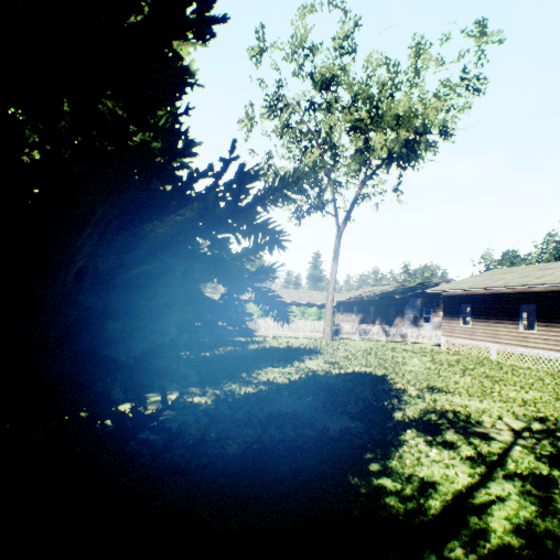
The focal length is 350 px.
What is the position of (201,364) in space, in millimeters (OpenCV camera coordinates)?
(-2812, 3041, 12846)

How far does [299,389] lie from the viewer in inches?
379

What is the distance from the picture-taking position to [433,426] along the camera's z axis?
23.1ft

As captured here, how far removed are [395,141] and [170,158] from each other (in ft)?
76.6

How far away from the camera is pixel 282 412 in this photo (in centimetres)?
728

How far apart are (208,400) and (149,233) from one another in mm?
7180

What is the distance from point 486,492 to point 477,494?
14 centimetres

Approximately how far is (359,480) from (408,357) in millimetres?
15641

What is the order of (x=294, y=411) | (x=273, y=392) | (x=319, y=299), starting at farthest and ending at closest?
1. (x=319, y=299)
2. (x=273, y=392)
3. (x=294, y=411)

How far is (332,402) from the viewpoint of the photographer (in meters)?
8.33

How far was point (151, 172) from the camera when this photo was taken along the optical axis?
3132 millimetres

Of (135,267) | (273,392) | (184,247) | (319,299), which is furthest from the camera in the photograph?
(319,299)

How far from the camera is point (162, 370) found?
1.64 m

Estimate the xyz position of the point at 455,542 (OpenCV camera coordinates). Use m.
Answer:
(1.72, 2.58, 3.32)

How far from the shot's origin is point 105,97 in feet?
11.3

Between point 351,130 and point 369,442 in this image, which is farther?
point 351,130

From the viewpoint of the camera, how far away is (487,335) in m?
21.7

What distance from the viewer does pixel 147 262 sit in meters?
2.89

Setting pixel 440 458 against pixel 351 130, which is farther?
pixel 351 130

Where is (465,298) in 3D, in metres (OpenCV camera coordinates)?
(13.04, 1.29, 23.95)

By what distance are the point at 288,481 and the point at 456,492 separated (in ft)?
7.04

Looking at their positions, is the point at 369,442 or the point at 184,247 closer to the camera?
the point at 184,247

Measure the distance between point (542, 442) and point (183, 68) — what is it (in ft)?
28.0
